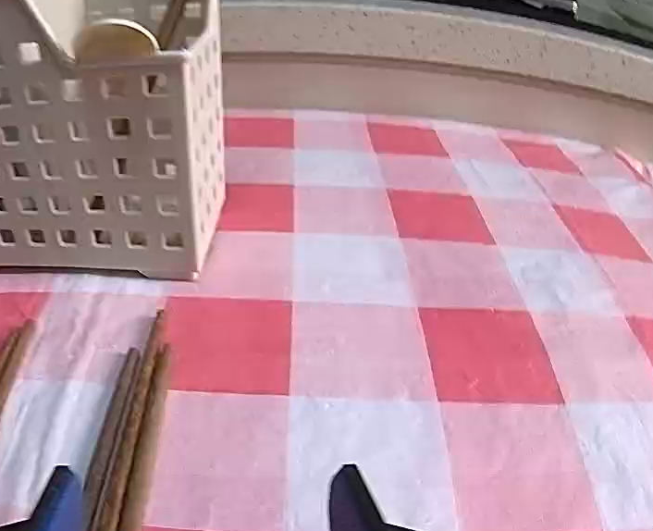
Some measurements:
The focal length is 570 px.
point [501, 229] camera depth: 12.7in
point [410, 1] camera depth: 18.1in
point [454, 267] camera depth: 11.2in
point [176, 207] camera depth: 9.4in
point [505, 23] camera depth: 16.4in
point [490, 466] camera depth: 7.3in
